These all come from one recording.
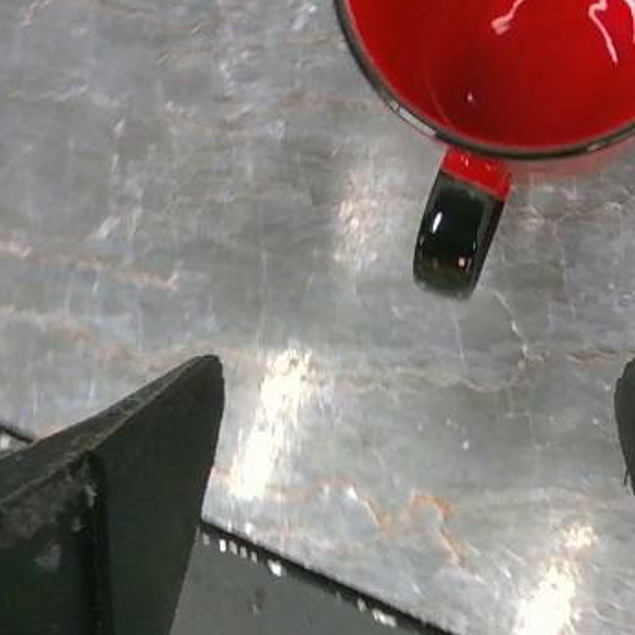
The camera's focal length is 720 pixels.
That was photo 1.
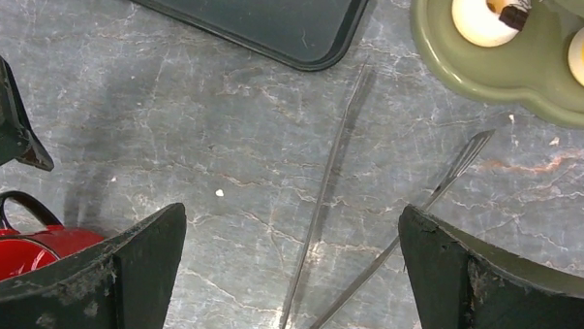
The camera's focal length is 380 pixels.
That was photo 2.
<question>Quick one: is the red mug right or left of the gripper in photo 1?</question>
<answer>right</answer>
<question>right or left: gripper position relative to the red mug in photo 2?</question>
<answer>right</answer>
